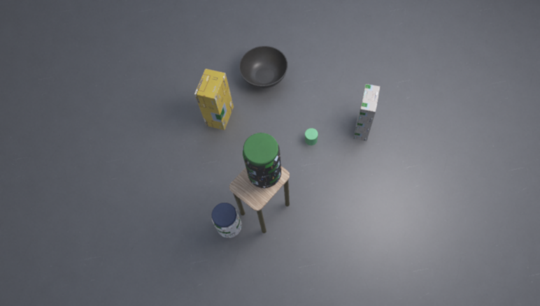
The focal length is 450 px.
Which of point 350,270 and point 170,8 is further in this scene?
point 170,8

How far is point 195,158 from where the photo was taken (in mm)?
1425

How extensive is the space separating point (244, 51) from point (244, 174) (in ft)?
1.978

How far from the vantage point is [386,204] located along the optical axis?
52.23 inches

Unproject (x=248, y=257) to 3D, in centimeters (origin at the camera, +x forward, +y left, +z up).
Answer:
(128.2, 6.0, -29.5)

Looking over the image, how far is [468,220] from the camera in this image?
129.2 cm

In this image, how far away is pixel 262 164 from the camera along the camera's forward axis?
3.288 ft

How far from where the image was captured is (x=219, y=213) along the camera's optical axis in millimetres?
1224

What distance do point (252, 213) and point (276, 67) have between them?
517 mm

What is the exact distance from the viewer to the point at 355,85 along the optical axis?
150.7cm

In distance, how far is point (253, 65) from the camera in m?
1.549

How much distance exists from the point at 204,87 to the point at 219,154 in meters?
0.228

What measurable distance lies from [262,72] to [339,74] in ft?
0.853

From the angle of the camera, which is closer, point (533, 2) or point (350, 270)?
point (350, 270)

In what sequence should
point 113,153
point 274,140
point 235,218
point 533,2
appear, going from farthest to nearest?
point 533,2 > point 113,153 > point 235,218 > point 274,140

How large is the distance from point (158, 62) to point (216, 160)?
1.464 feet

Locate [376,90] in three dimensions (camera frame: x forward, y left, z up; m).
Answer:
(1.282, -0.299, 0.175)

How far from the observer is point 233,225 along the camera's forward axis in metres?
1.228

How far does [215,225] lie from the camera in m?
1.230

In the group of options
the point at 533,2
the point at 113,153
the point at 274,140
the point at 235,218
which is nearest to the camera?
the point at 274,140

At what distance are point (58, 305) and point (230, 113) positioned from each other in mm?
749

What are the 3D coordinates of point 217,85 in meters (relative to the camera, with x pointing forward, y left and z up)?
(1.311, 0.151, 0.196)

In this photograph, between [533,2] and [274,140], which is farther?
[533,2]
